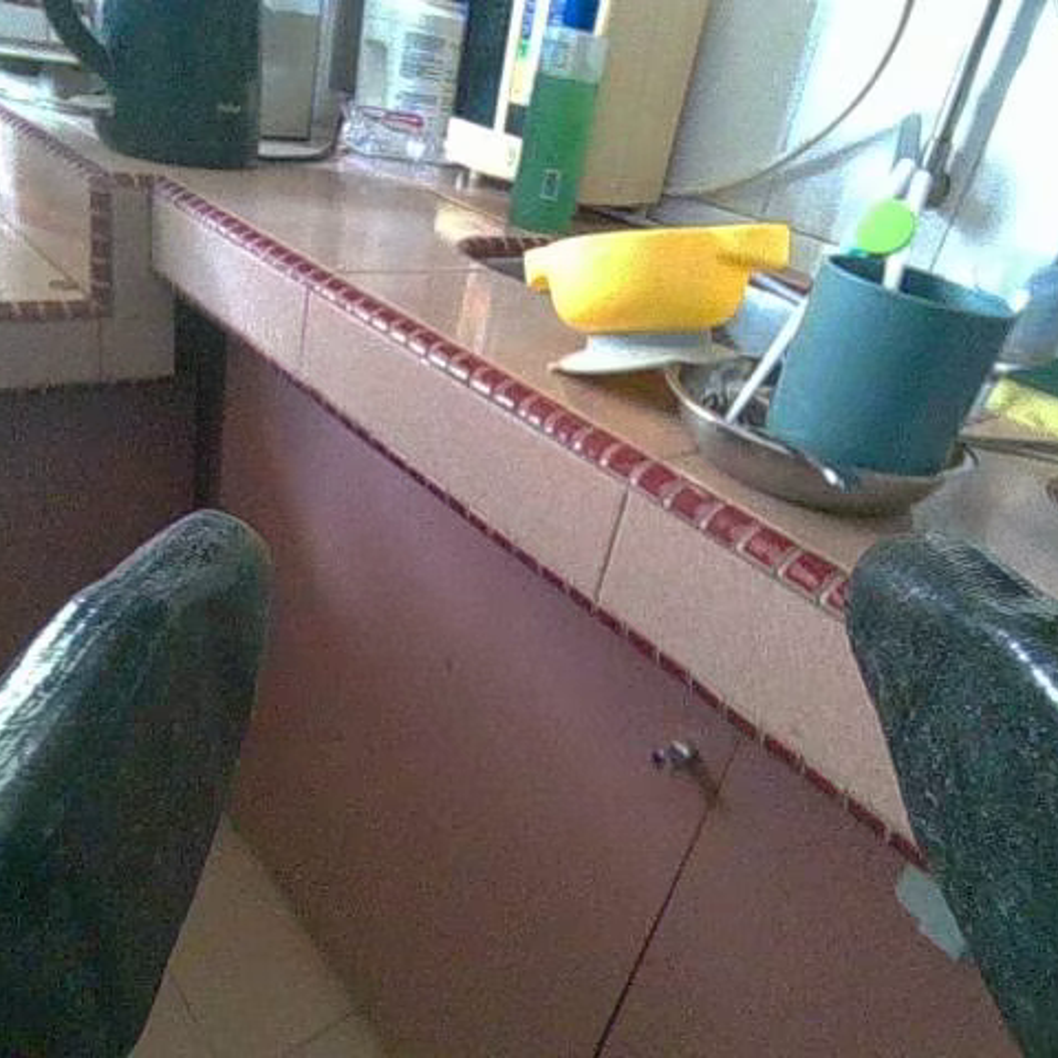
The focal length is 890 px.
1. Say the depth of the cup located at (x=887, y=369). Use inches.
13.4 in
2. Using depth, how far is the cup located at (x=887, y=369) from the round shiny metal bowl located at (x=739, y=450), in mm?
64 mm
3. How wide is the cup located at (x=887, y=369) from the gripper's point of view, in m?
0.072 m
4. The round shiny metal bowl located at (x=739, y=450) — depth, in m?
0.370 m
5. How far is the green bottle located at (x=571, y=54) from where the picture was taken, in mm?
752 mm
